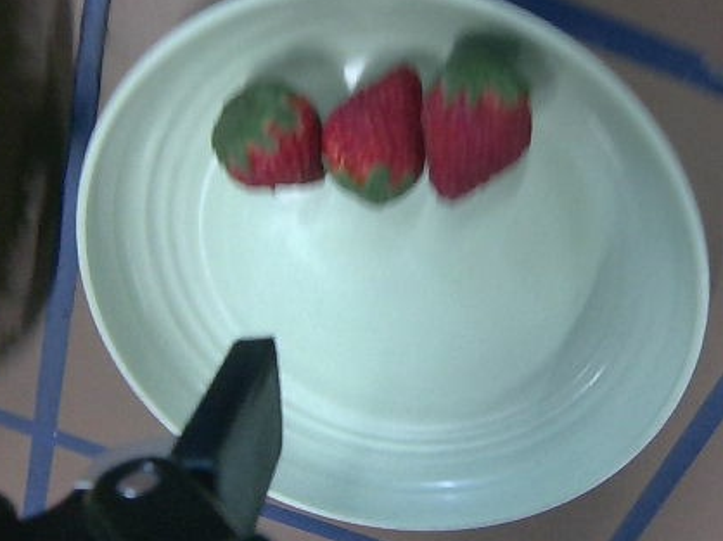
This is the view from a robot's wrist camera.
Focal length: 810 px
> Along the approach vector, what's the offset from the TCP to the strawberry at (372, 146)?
2.5in
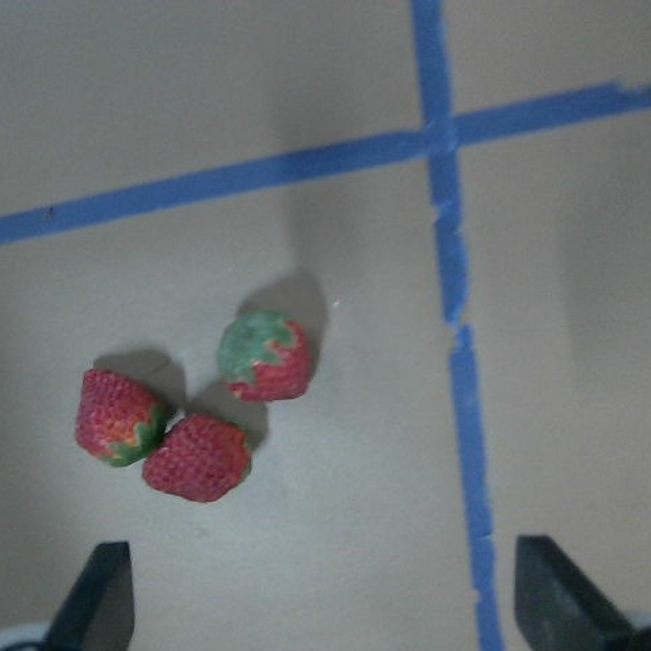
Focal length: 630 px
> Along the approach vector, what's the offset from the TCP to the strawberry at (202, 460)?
2.3in
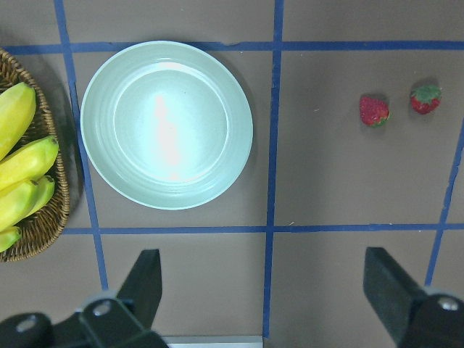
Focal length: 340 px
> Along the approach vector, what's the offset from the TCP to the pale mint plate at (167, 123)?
10.2in
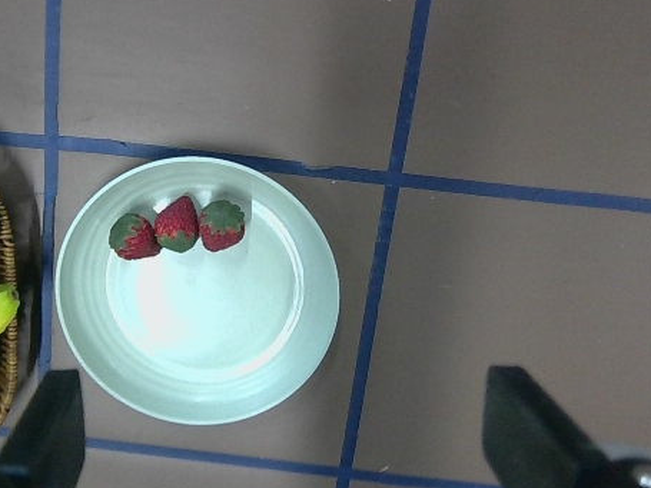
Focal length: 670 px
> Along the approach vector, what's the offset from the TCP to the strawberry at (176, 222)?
11.1in
